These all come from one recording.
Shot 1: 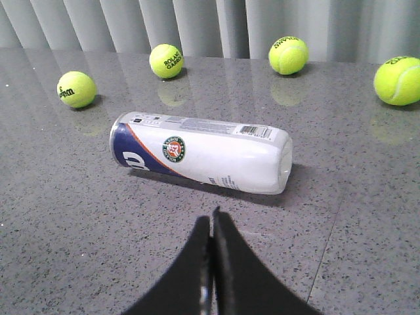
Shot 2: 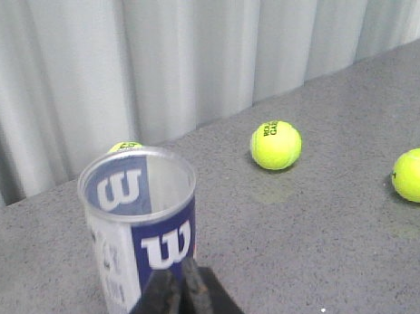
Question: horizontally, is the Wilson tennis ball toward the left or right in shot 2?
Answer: right

